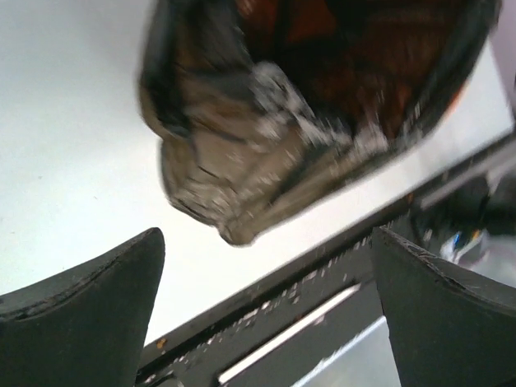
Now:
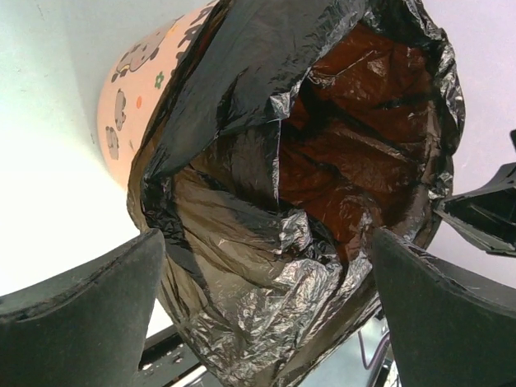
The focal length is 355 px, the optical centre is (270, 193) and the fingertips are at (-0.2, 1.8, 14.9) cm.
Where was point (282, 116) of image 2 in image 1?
out of view
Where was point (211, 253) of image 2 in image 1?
[201, 123]
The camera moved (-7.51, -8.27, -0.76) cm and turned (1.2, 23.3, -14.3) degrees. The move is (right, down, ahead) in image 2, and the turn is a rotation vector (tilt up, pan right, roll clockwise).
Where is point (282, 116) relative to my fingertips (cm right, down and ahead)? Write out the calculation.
Same point in image 1: out of view, so can't triangulate
Depth ~ 17.3 cm
Right of the camera = (x - centre x) * depth / focal length = (282 - 270) * 17.3 / 355 = 0.6 cm
Down from the camera = (y - centre y) * depth / focal length = (116 - 193) * 17.3 / 355 = -3.8 cm
From the fingertips = (right, down, depth) - fingertips = (0.6, -3.8, 17.3) - (-0.2, 1.8, 14.9) = (0.8, -5.6, 2.4) cm
If I closed now, would that point be between the fingertips? no
